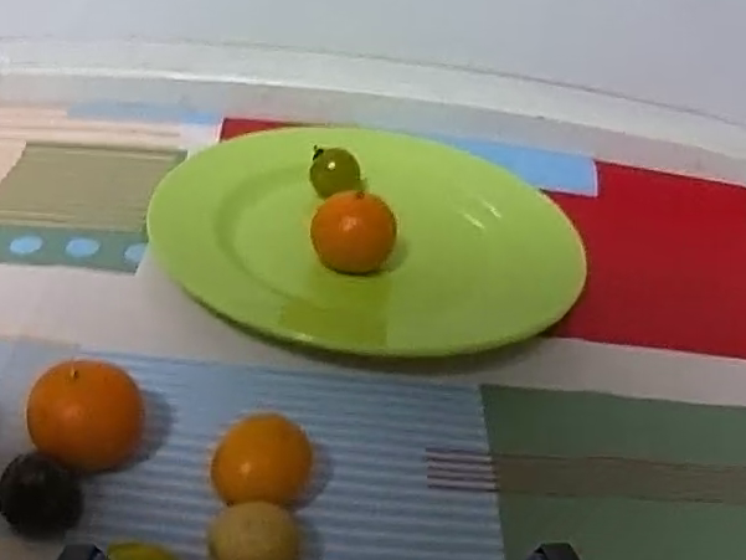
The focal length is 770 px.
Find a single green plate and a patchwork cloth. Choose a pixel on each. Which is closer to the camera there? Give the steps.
Single green plate: at (493, 291), depth ≈ 34.9 cm
Patchwork cloth: at (654, 477), depth ≈ 27.5 cm
Compare the depths: 27.5 < 34.9
Answer: patchwork cloth
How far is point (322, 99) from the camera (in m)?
0.46
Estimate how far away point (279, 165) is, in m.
0.42
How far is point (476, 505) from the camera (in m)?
0.26
